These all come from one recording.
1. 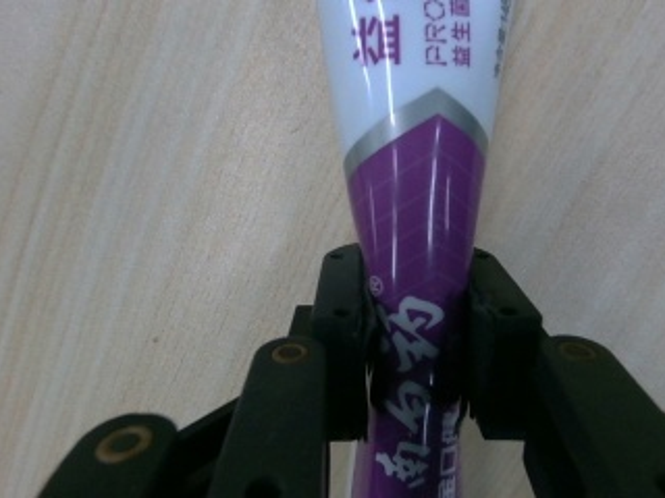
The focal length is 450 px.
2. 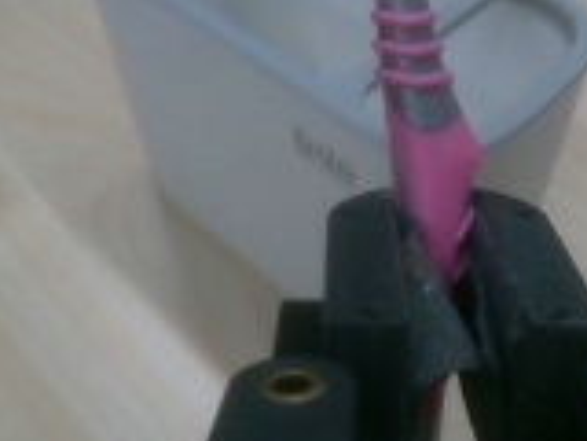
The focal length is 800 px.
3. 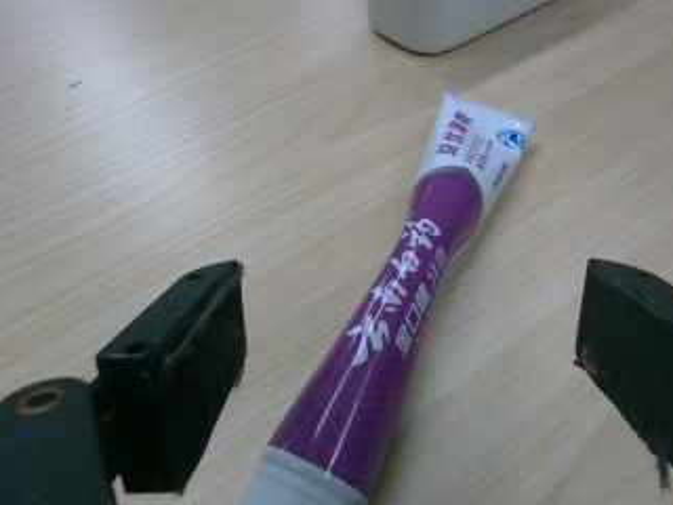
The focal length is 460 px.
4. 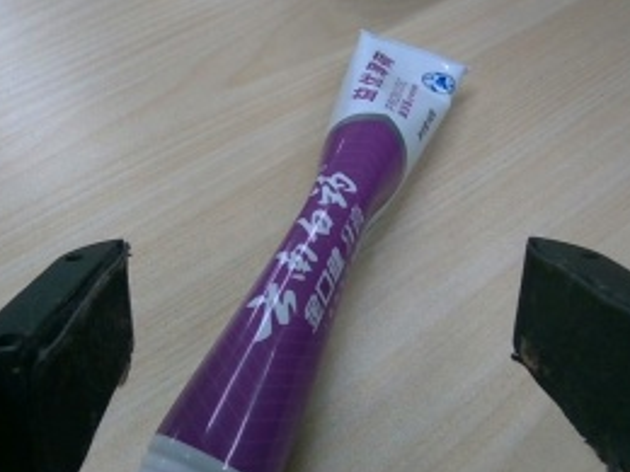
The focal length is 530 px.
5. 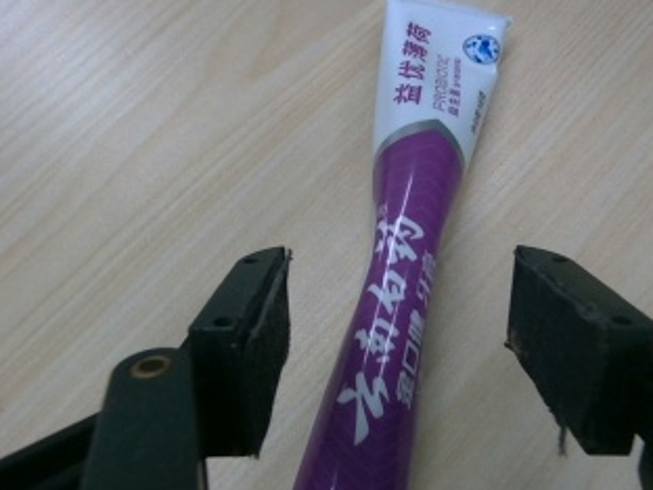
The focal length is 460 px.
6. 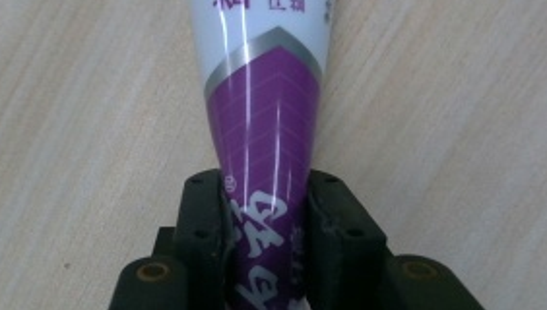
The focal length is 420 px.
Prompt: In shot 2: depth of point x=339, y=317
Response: Somewhere near 3.0 inches.

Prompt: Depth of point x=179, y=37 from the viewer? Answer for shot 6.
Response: Its depth is about 4.6 inches.

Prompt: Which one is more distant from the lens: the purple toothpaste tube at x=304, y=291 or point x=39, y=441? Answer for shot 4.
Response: Farther: the purple toothpaste tube at x=304, y=291

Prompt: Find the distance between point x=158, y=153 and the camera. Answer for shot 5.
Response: Estimated at 6.9 inches.

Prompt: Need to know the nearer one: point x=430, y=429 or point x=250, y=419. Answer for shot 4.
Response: I'd say point x=250, y=419.

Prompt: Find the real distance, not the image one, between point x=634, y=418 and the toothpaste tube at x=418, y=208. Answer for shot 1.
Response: About 1.6 inches.

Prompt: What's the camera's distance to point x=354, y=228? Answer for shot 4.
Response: It's about 5.5 inches away.

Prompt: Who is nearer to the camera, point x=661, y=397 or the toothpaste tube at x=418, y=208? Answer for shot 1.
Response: That's the toothpaste tube at x=418, y=208.

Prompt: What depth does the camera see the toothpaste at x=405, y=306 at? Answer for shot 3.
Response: 5.0 inches or so.

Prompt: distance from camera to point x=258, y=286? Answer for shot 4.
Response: Approximately 5.0 inches.

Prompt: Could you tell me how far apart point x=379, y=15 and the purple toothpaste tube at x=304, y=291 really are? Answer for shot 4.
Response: I'd say 7.1 inches.

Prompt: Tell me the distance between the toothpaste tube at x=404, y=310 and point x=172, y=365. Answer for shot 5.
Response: My estimate is 2.2 inches.

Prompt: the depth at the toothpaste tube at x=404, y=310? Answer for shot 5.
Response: Looks like 4.2 inches.

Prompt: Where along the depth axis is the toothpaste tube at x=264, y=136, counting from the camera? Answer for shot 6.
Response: About 2.9 inches from the camera.

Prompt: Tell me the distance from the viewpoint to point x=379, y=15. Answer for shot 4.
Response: About 10.0 inches.

